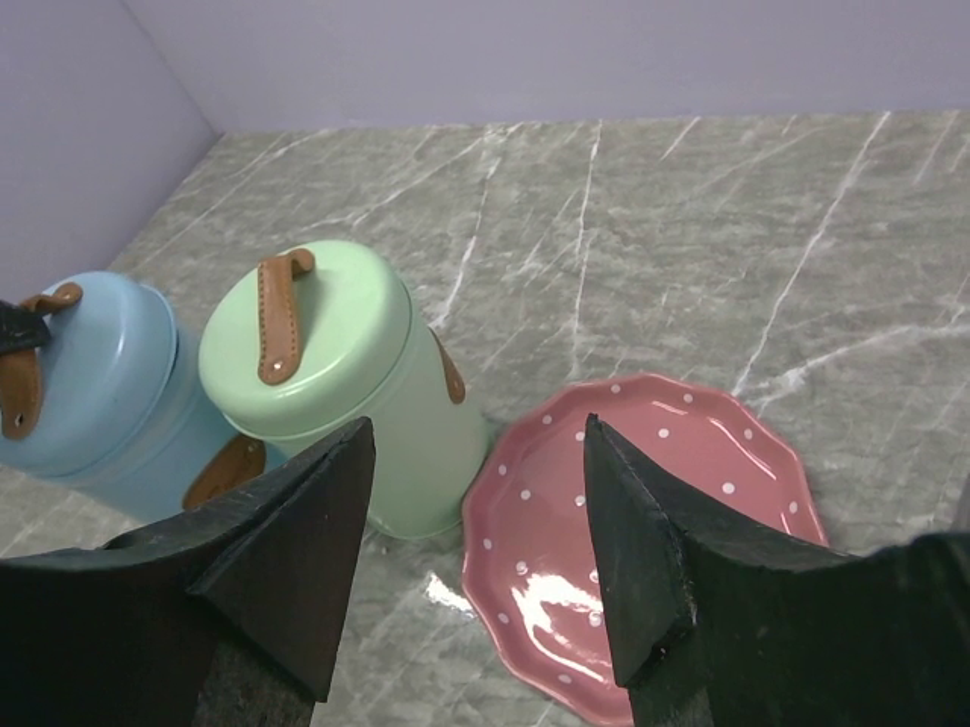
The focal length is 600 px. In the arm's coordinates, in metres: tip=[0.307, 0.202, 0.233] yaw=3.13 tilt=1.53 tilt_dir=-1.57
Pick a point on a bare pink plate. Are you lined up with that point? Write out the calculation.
Bare pink plate: at (531, 582)
Spot straight below the gripper: (617, 635)
Gap right in the image ≈ -0.044 m
Gap up in the image ≈ 0.029 m
Image right, in the arm's axes = (cos(yaw), sin(yaw)) = (cos(3.13), sin(3.13)) = (-1.000, 0.012)
Image up, in the arm's axes = (-sin(yaw), cos(yaw)) = (-0.012, -1.000)
Move = gap right * image right + gap up * image up = -0.044 * (-1.000, 0.012) + 0.029 * (-0.012, -1.000) = (0.044, -0.030) m
Goal = tip + move = (0.307, 0.202) + (0.044, -0.030) = (0.351, 0.172) m
Length of the move = sqrt(0.044^2 + (-0.030)^2) = 0.053 m
Lined up (within 0.02 m)? 0.053 >= 0.02, so no
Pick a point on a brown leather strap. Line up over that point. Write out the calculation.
Brown leather strap: at (281, 347)
Spot straight below the gripper: (617, 635)
Gap right in the image ≈ -0.111 m
Gap up in the image ≈ 0.089 m
Image right, in the arm's axes = (cos(yaw), sin(yaw)) = (cos(3.13), sin(3.13)) = (-1.000, 0.012)
Image up, in the arm's axes = (-sin(yaw), cos(yaw)) = (-0.012, -1.000)
Move = gap right * image right + gap up * image up = -0.111 * (-1.000, 0.012) + 0.089 * (-0.012, -1.000) = (0.110, -0.090) m
Goal = tip + move = (0.307, 0.202) + (0.110, -0.090) = (0.417, 0.112) m
Length of the move = sqrt(0.110^2 + (-0.090)^2) = 0.142 m
Lined up already (within 0.02 m)? 0.142 >= 0.02, so no
